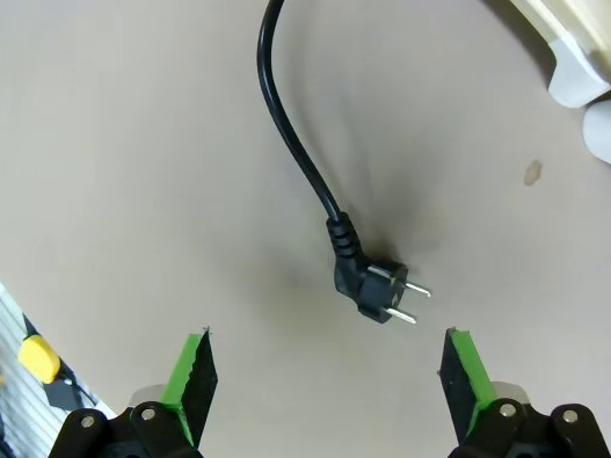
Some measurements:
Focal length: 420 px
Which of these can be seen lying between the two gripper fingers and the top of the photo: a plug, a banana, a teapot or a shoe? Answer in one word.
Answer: Plug
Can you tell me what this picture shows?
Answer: A black power plug on a cable lies on a pale surface, with two black and green gripper fingers at the bottom edge and parts of other objects at the corners.
Please report the distance between the lens and the plug at (x=375, y=288).
Answer: about 222 mm
Find the distance between the surface at (x=602, y=242) and the camera.
Answer: about 229 mm
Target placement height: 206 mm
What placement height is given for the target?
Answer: The target placement height is 206 mm.
